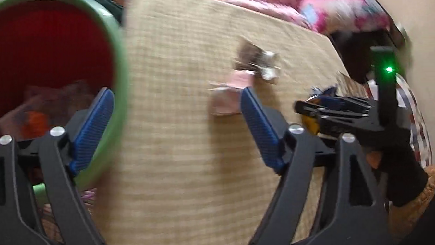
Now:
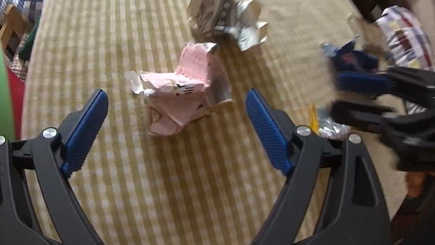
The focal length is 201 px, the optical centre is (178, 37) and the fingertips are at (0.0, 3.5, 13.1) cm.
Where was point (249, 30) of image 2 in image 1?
[270, 69]
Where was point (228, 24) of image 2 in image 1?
[258, 64]
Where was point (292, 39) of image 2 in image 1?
[292, 81]
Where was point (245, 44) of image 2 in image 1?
[266, 76]
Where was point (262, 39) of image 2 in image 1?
[277, 76]
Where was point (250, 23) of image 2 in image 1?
[270, 66]
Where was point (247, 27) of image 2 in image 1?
[268, 67]
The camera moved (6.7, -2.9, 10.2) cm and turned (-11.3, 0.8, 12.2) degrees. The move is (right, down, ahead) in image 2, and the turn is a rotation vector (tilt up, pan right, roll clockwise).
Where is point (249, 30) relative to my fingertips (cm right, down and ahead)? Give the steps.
Match in image 1: (270, 69)
Lens distortion: small
Corrected for the turn = (270, 69) rotated by (11.3, -0.8, -12.2) degrees = (267, 10)
Shift in y = 10 - 30 = -20 px
Pixels from centre = 10 - 37 = -27 px
Depth = (focal length * move down - pixels from centre * move ahead) / shift = (201 * (-2.9) - (-27) * 10.2) / (-20) = (-582.9 - (-275.4)) / (-20) = -307.5 / (-20) = 15.4 cm
Right of the camera ≈ 5.8 cm
Down from the camera ≈ -0.6 cm
Offset = (right, down, depth) - fingertips = (5.8, -0.6, 15.4) - (0.0, 3.5, 13.1) = (5.8, -4.1, 2.3) cm
If I closed now, would that point be between the fingertips? no
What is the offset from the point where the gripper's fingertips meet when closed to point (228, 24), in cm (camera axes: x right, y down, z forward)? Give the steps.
Match in image 1: (258, 64)
Lens distortion: too large to triangulate
Estimated depth ≈ 16.9 cm
Right of the camera = (x - centre x) * depth / focal length = (228 - 178) * 16.9 / 201 = 4.2 cm
Down from the camera = (y - centre y) * depth / focal length = (24 - 37) * 16.9 / 201 = -1.1 cm
Offset = (right, down, depth) - fingertips = (4.2, -1.1, 16.9) - (0.0, 3.5, 13.1) = (4.2, -4.6, 3.8) cm
If I closed now, would that point be between the fingertips? no
